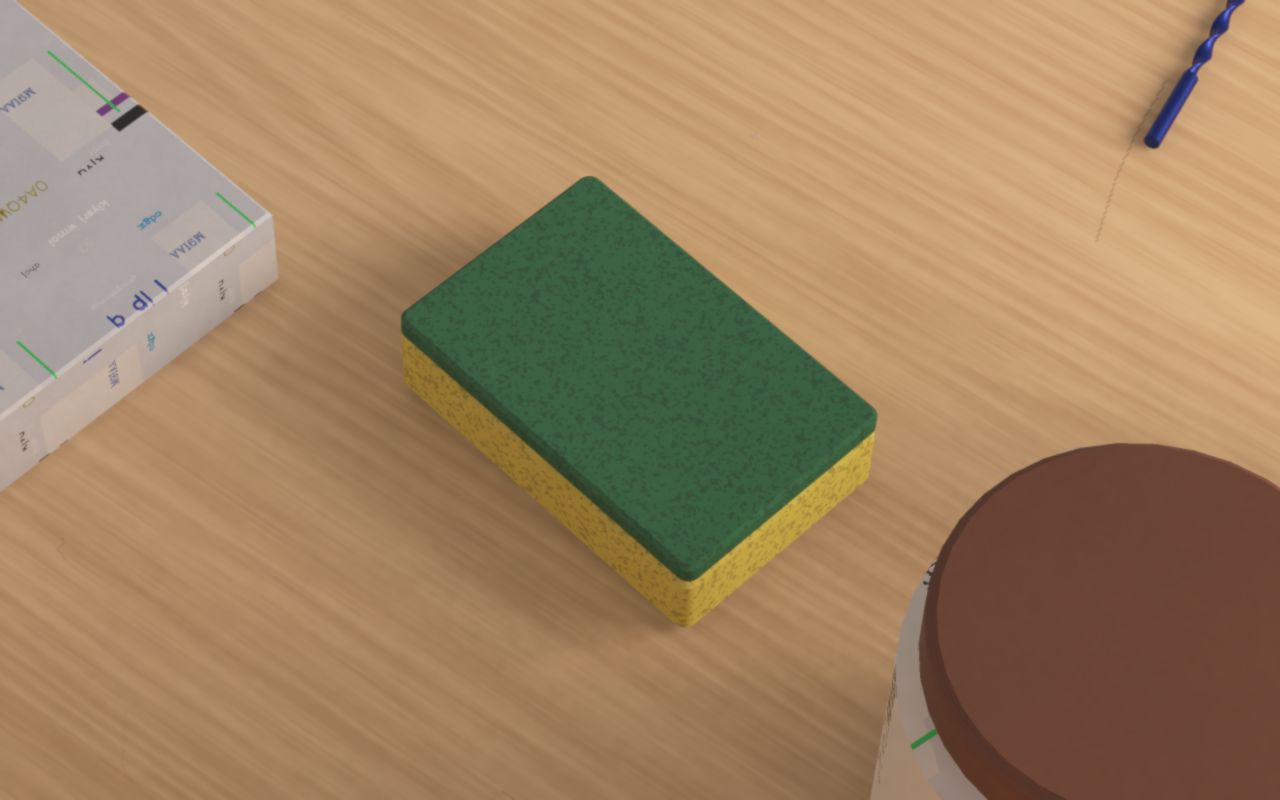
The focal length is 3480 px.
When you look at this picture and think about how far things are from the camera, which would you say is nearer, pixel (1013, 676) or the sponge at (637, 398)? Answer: pixel (1013, 676)
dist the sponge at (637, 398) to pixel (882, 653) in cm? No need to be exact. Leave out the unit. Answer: 7
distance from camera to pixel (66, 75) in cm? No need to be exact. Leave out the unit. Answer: 78
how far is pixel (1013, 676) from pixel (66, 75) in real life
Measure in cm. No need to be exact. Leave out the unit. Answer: 29
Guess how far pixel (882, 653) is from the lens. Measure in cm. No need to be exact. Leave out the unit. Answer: 73
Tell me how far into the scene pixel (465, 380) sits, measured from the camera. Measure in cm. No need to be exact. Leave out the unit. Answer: 74
